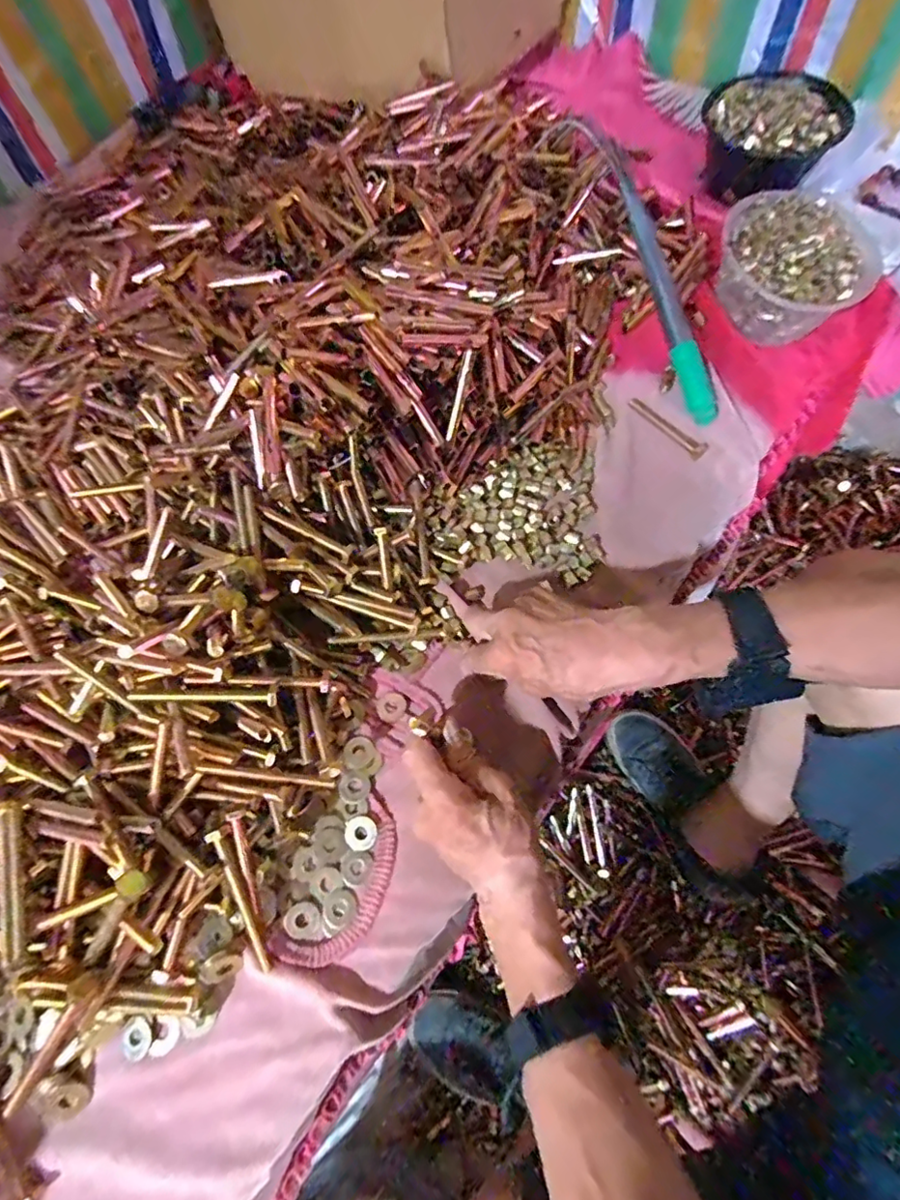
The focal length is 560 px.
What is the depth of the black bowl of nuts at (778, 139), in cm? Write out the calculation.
Edge pixels: (701, 119), (854, 119)
Actual size ≈ 18.6 cm
Size in pixels = 854 - 701 = 153 px
Depth = focal length × actual size / size in pixels = 560 × 18.6 / 153 = 68.1 cm
